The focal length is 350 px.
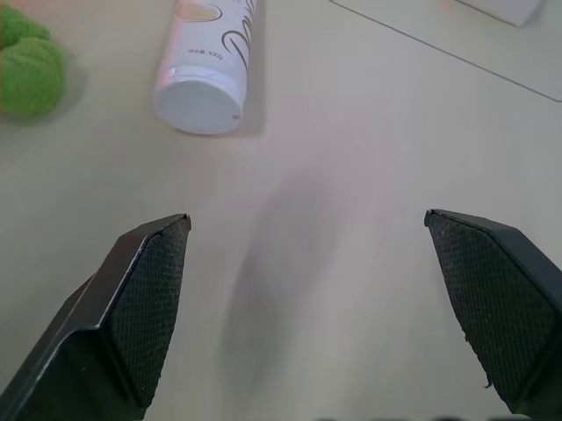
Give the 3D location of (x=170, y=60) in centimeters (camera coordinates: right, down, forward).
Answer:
(-5.1, -7.2, 16.6)

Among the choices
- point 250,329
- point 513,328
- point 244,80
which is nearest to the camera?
point 513,328

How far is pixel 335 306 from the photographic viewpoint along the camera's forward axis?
0.14 metres

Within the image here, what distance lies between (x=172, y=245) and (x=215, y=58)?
118 mm

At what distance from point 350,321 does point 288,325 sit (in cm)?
2.6

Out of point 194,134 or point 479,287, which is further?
point 194,134

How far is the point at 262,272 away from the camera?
14.6cm

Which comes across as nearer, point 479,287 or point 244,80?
point 479,287

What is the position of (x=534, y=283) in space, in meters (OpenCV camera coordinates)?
(0.046, 0.013, 0.061)

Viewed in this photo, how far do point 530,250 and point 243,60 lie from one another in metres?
0.16

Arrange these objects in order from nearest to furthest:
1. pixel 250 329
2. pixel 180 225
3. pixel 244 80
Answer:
1. pixel 180 225
2. pixel 250 329
3. pixel 244 80

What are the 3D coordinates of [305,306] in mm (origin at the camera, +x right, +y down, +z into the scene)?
(12, 40, 142)

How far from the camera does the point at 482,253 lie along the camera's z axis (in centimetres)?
7.4

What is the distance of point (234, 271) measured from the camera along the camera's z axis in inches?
5.66

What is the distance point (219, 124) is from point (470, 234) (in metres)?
0.14

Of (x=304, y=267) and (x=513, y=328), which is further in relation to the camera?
(x=304, y=267)

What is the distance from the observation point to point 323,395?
0.12 metres

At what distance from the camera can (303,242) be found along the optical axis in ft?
0.52

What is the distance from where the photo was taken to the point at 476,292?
7.6cm

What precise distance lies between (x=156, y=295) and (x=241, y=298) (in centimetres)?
6.8

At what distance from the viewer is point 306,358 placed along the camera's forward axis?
0.13 m

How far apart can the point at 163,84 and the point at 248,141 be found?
51mm

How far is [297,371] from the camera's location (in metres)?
0.13
